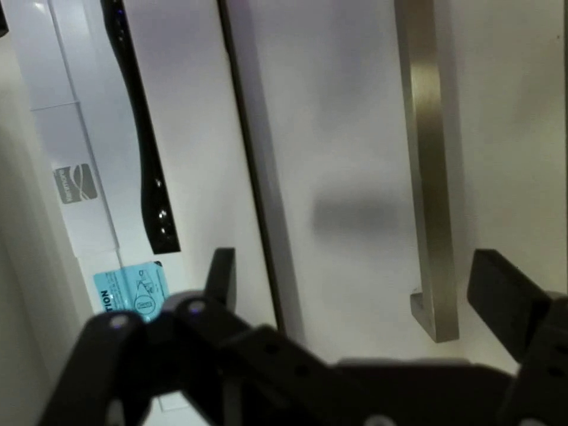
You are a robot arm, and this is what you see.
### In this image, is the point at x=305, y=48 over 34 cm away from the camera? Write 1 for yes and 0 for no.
0

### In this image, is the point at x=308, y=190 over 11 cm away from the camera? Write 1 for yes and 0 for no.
1

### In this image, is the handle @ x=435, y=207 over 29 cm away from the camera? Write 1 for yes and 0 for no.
0

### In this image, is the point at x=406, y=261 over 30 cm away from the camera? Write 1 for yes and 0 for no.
0

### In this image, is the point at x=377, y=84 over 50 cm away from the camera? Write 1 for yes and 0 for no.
0

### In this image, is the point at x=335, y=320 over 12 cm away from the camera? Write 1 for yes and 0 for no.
1

